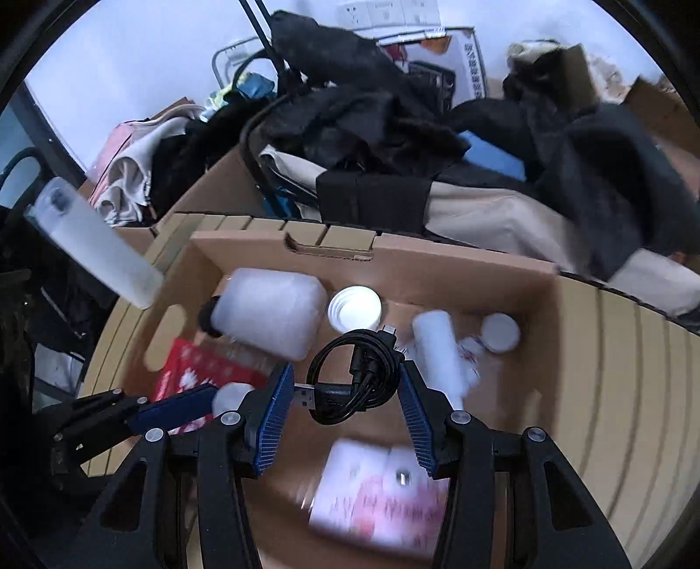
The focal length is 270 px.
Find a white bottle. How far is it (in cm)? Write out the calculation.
Position in the image: (273, 310)
Edge pixels: (254, 346), (284, 271)
Span in pixels = sqrt((284 - 254)**2 + (346 - 271)**2) = 81 px
Actual span ~ 6.3 cm
Depth = focal length * actual span / span in pixels = 270 * 6.3 / 81 = 21.0 cm
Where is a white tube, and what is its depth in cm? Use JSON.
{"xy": [139, 279], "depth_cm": 27.8}
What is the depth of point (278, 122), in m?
0.337
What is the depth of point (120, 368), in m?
0.270
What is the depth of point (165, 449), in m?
0.057
